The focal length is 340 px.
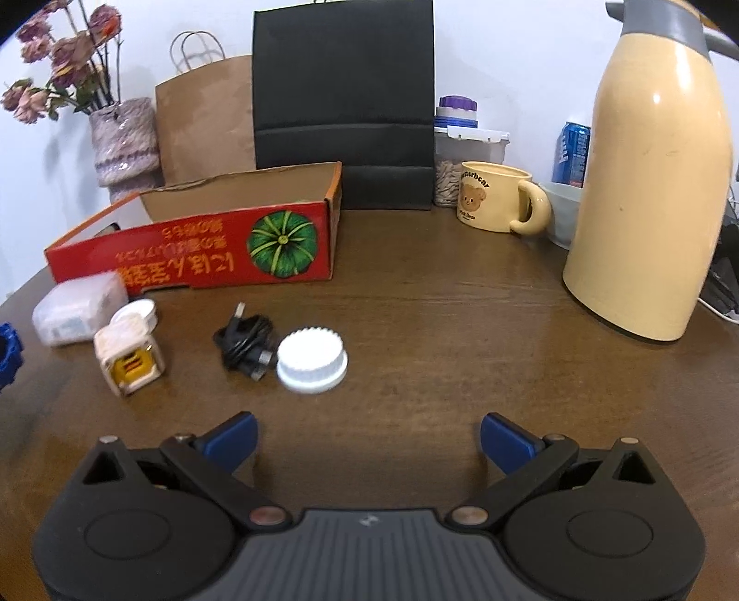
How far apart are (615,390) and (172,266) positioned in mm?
361

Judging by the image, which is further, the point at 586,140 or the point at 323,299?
the point at 586,140

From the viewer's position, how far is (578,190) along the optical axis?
1.259 ft

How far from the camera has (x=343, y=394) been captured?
7.31 inches

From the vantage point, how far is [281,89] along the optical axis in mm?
374

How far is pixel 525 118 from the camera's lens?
1.530 ft

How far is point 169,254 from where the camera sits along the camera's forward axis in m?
0.260

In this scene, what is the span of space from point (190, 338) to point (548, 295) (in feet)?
0.964

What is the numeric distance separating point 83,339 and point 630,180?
0.451 meters

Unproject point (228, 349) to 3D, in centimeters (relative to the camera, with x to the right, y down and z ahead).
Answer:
(-8.5, 0.9, 19.4)

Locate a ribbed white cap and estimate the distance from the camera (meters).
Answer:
(312, 360), 0.184 meters

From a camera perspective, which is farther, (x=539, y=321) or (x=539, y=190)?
(x=539, y=190)

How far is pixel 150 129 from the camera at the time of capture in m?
0.435

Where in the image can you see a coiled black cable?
(245,344)

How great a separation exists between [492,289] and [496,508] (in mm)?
246

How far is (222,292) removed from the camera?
0.279m

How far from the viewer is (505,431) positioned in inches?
4.32

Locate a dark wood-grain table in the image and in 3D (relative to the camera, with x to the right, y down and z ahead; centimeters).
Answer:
[438, 296], at (5.4, -3.0, 26.9)

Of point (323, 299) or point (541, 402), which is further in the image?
point (323, 299)

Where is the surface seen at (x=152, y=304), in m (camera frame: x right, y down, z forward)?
(-0.176, -0.024, 0.236)
